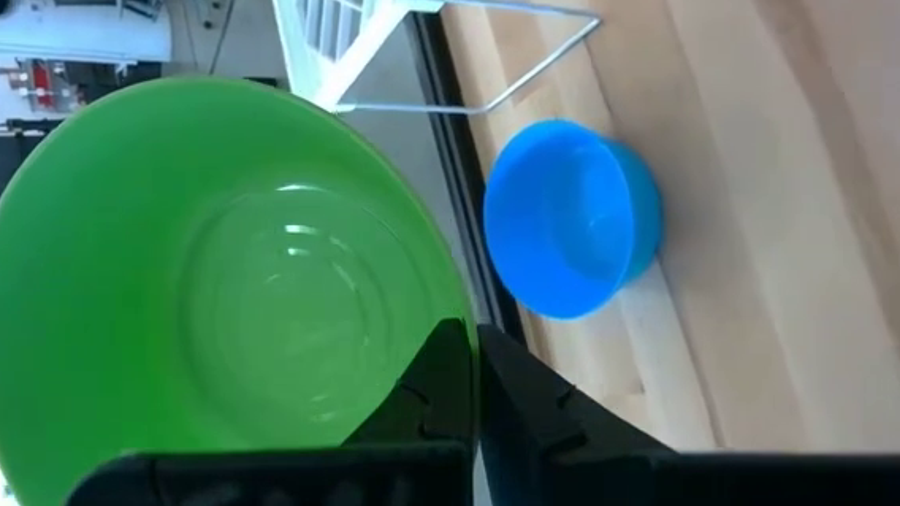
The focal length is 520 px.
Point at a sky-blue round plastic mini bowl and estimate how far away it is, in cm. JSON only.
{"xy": [572, 205], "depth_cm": 34.8}
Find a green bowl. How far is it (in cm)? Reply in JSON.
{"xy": [221, 287], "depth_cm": 14.5}
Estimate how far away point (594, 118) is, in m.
0.326
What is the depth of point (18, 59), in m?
4.145
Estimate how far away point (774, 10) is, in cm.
23.5
